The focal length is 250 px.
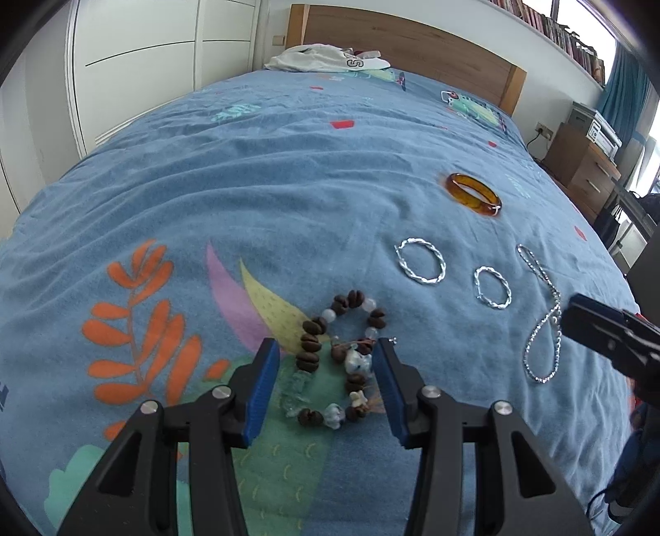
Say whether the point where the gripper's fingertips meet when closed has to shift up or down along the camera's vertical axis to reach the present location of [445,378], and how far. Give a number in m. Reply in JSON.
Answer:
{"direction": "down", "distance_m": 0.022}

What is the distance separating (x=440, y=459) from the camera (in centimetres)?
4.7

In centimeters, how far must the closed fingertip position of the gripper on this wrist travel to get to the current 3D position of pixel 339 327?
1.1

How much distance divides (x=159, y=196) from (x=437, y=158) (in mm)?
344

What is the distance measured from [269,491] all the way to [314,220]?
6.59 inches

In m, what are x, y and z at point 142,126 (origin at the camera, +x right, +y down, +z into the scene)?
(-0.363, -0.298, 0.331)

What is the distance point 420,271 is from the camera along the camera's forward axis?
0.547 feet

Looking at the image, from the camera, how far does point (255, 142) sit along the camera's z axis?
0.240m

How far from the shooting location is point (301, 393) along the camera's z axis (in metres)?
0.111

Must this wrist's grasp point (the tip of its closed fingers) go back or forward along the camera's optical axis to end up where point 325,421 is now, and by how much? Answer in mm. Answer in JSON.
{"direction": "back", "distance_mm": 28}

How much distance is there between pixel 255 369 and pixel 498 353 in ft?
0.495

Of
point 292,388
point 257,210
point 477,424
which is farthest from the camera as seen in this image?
point 257,210

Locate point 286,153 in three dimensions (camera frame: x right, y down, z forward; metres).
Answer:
(-0.041, -0.125, 0.232)

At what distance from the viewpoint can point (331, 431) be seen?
0.103m

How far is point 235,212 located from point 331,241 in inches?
2.92

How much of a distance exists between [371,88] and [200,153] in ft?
2.697

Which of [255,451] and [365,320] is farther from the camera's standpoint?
[365,320]

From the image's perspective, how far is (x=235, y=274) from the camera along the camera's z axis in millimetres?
144

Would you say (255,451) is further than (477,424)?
Yes

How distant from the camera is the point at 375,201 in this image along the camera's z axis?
203 mm

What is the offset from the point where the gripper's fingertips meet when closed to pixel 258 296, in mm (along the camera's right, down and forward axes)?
(-38, -24, 8)

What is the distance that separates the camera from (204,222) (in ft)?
0.536

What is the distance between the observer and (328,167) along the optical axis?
0.227 metres

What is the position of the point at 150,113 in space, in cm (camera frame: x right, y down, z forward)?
(-42.1, -39.2, 39.8)

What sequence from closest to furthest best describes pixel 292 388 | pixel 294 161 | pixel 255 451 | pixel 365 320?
pixel 255 451
pixel 292 388
pixel 365 320
pixel 294 161

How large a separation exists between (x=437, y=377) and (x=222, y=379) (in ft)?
0.372

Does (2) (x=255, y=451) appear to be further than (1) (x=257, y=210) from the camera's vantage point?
No
